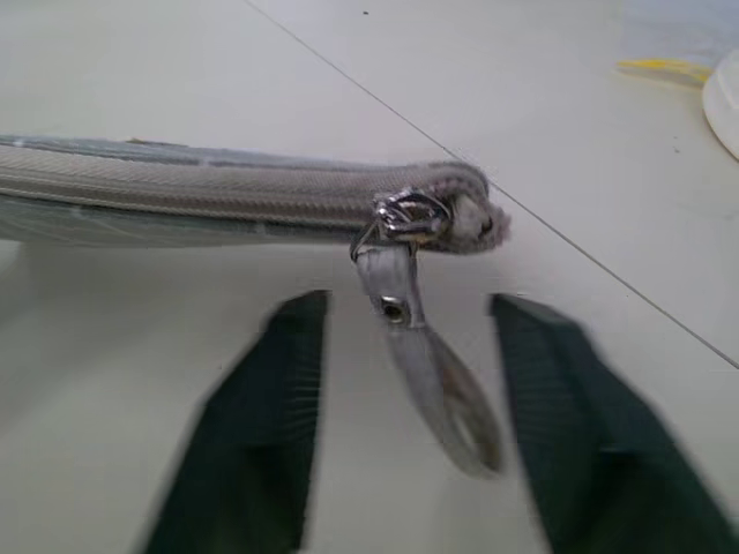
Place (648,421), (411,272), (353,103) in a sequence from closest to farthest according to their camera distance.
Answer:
(648,421), (411,272), (353,103)

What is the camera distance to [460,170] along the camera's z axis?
9.5 cm

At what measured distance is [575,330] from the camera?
0.249ft

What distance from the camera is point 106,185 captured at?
0.327 ft

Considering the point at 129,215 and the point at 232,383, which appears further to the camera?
the point at 129,215

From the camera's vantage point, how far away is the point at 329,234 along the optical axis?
93 millimetres

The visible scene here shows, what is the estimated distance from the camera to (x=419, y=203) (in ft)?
0.298

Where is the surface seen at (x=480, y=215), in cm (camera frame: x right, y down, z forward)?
(2.4, -1.3, 9.6)

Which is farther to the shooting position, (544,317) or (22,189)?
(22,189)

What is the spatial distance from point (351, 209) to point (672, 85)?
0.357 metres

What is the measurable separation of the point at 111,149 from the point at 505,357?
0.098 m

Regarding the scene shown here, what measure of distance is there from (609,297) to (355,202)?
157 millimetres

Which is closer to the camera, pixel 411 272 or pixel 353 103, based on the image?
pixel 411 272

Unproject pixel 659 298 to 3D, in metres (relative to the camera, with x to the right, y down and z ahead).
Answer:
(0.131, 0.010, 0.200)

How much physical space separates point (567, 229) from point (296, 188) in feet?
0.592

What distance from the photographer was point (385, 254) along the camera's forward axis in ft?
0.294

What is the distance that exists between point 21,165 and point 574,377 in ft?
0.407

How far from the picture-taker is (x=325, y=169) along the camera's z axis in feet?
0.309

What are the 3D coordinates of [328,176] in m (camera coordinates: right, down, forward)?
(-0.007, -0.020, 0.093)

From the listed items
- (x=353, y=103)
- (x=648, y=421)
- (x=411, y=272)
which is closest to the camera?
(x=648, y=421)

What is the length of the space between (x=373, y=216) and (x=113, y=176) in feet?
0.193

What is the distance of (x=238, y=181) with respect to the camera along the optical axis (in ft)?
0.308

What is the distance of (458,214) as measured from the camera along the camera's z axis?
9.4 centimetres
